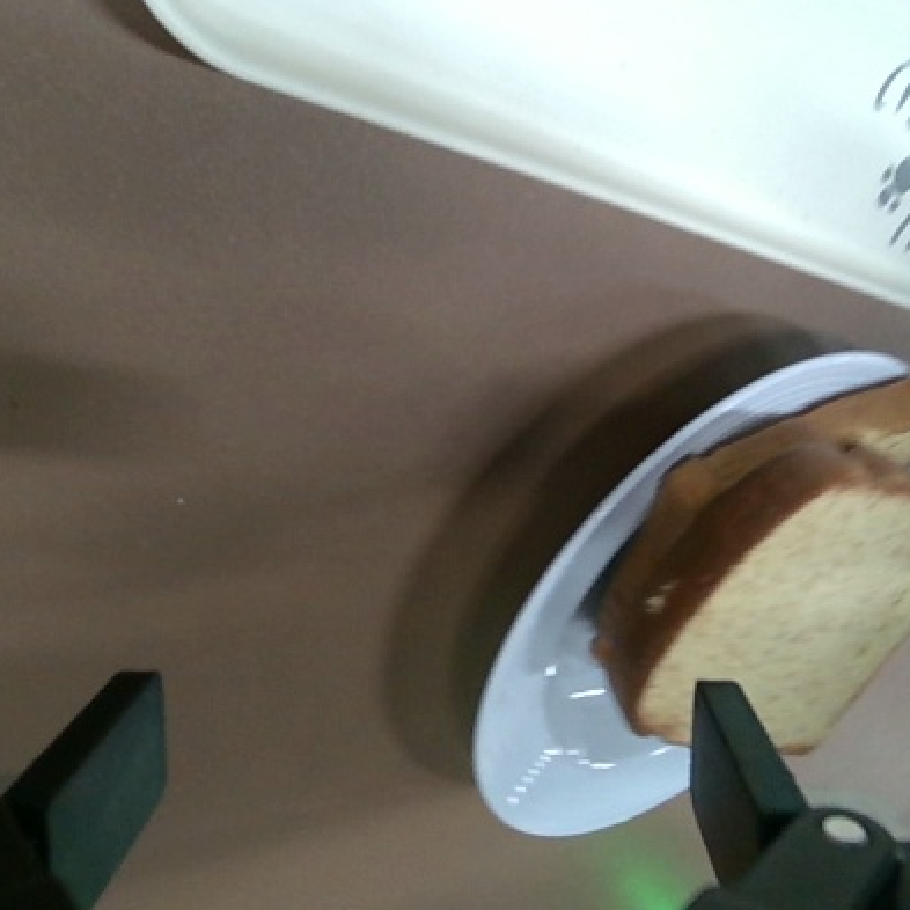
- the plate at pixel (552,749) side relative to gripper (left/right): right
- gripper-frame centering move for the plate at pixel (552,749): right by 35mm and down by 86mm
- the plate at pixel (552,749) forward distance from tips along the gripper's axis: 162mm
